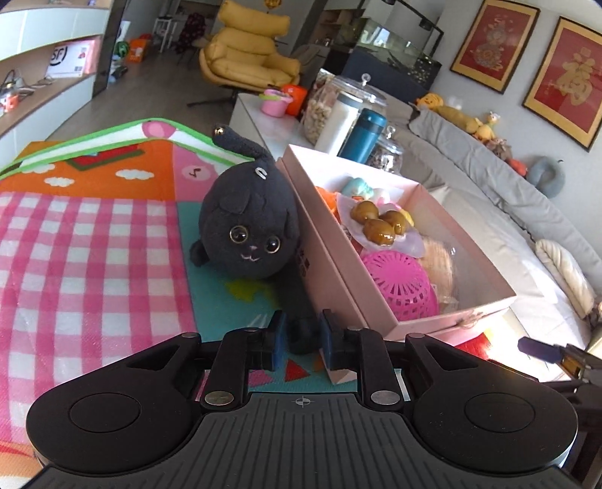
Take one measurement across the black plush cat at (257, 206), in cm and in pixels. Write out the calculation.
Real size ≈ 5.9 cm
Edges: (206, 196), (297, 214)
Size in the image = √((297 − 206)² + (214 − 196)²) = 93 px
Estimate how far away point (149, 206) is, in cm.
21.5
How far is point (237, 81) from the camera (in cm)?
161.6
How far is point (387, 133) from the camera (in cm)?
74.1
